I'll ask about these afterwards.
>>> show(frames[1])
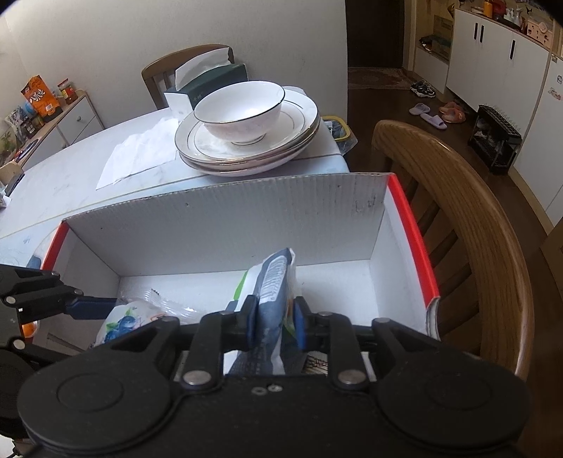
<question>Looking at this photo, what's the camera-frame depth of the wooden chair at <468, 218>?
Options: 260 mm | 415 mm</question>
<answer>260 mm</answer>
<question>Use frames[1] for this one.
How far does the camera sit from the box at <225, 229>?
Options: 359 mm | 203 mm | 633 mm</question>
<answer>203 mm</answer>
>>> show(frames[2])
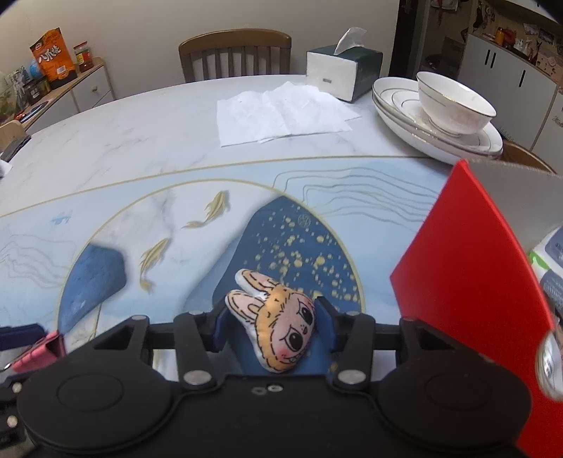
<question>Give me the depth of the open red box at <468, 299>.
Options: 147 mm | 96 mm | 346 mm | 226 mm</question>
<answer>96 mm</answer>
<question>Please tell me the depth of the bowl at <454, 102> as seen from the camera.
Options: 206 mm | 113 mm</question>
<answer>206 mm</answer>
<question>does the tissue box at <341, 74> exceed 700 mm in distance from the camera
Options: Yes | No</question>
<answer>No</answer>
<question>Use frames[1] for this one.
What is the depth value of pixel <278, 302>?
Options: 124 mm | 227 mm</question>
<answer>124 mm</answer>
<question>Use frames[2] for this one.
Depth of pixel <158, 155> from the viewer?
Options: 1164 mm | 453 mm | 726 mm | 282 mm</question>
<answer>282 mm</answer>
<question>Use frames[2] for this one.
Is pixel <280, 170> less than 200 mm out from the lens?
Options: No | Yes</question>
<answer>No</answer>
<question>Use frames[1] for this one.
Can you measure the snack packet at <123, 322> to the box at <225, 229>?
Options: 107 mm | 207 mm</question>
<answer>107 mm</answer>
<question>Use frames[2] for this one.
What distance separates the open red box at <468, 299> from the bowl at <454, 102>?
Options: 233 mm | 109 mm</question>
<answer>233 mm</answer>
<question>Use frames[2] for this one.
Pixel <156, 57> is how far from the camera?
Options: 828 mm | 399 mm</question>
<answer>828 mm</answer>
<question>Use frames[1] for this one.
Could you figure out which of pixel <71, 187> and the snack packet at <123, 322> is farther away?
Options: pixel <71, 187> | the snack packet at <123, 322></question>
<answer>pixel <71, 187></answer>
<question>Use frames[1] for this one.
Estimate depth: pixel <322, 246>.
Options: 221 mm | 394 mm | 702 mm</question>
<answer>221 mm</answer>
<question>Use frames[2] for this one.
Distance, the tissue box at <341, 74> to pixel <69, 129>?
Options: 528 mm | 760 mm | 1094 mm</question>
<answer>528 mm</answer>
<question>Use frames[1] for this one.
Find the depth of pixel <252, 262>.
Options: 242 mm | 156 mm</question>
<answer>242 mm</answer>
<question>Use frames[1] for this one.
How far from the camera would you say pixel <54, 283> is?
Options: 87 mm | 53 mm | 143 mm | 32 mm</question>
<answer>143 mm</answer>
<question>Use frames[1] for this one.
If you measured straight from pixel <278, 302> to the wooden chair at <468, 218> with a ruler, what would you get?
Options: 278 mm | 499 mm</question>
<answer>278 mm</answer>
